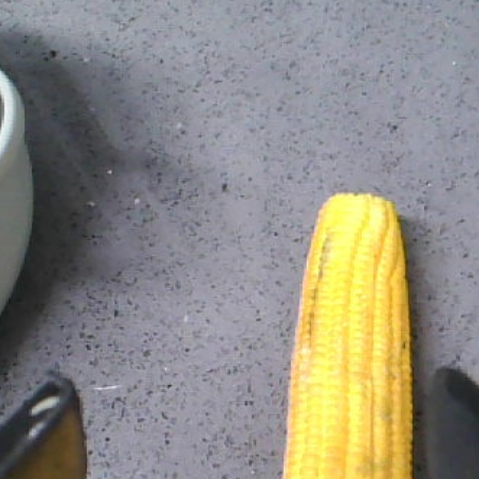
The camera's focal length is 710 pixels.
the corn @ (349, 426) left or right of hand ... right
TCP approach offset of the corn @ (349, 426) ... 5.1 inches
